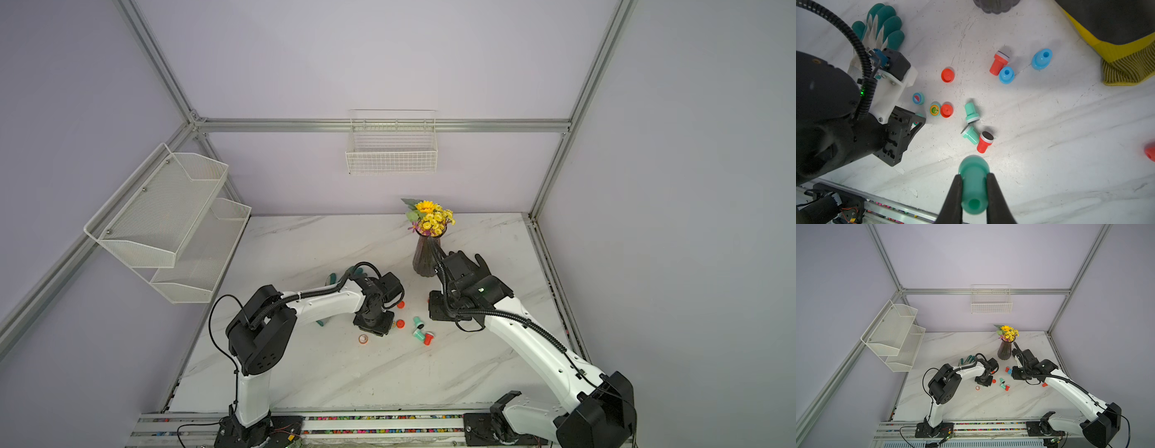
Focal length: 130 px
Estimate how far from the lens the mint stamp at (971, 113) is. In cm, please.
23.4 centimeters
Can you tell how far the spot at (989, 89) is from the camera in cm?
24.1 centimeters
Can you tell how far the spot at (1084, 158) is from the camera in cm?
20.9 centimeters
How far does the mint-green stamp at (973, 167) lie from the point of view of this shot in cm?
9.4 centimeters
